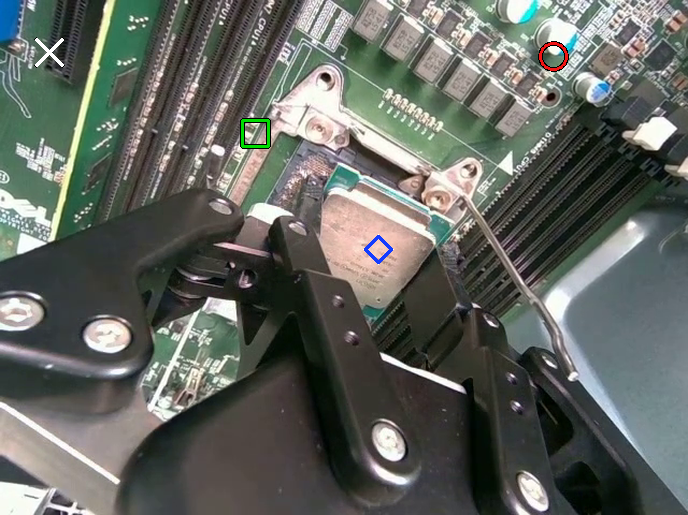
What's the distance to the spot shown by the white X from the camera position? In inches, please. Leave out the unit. 4.6
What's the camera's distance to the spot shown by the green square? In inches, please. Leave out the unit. 5.4
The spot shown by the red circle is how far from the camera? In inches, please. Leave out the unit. 4.9
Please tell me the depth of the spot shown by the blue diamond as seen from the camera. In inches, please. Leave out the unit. 5.5
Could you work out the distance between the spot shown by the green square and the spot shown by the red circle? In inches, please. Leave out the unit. 3.7
